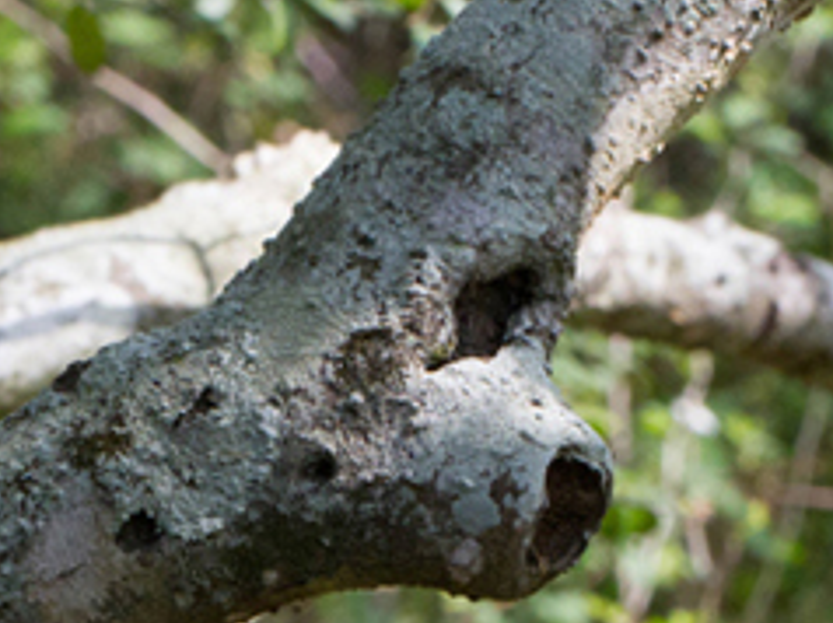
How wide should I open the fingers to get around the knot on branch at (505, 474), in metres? roughly 0.051 metres
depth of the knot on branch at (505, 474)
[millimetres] roughly 487 millimetres
